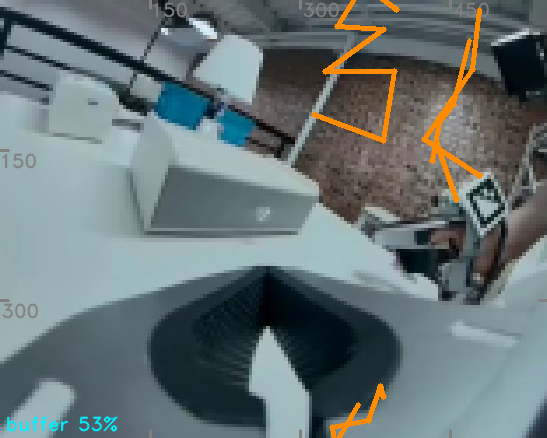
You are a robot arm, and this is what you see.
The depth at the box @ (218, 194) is nineteen centimetres.
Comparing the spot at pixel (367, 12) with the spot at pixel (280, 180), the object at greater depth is the spot at pixel (367, 12).
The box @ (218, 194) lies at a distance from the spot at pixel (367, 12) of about two hundred eighty-one centimetres.
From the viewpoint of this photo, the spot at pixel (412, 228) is twenty-five centimetres away.
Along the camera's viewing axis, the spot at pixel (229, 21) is three hundred twenty-one centimetres out.
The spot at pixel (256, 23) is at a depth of three hundred four centimetres.
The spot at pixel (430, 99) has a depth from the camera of one hundred fifty-six centimetres.
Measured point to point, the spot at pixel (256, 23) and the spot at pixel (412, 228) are four hundred eighty-eight centimetres apart.
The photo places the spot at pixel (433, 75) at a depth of one hundred fifty centimetres.
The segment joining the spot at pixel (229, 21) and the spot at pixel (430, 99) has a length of four hundred forty-seven centimetres.
